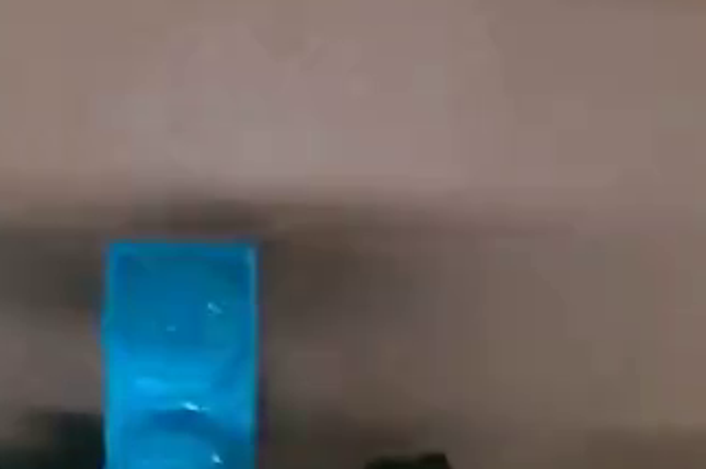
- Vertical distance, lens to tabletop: 21 cm
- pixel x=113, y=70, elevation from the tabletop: 0 cm
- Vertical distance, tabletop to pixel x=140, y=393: 5 cm
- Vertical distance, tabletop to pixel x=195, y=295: 5 cm
